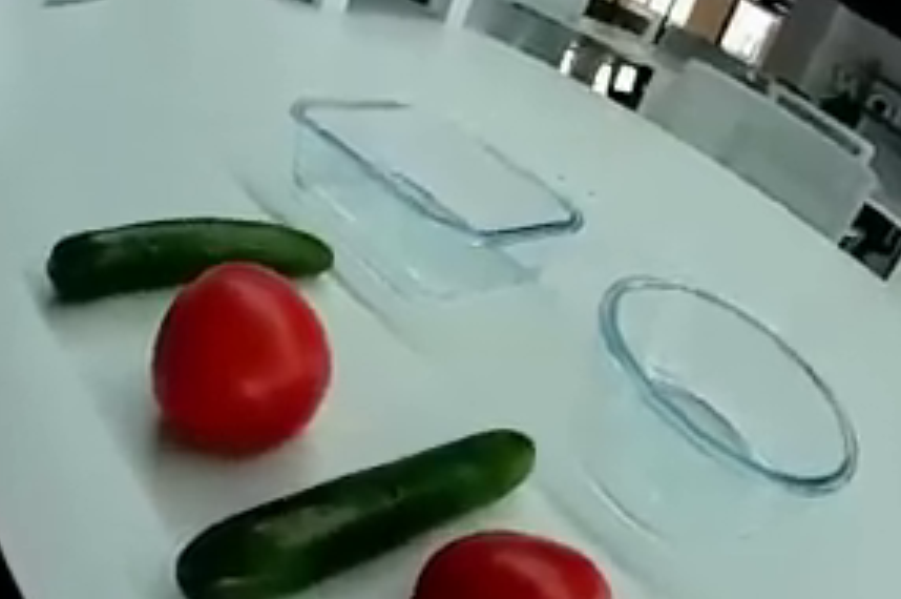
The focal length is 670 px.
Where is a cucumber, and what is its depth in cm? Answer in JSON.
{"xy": [291, 543], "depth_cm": 20.6}
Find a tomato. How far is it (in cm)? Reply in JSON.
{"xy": [241, 348], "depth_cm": 23.1}
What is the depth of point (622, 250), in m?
0.57
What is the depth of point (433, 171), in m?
0.50
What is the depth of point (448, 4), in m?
1.25
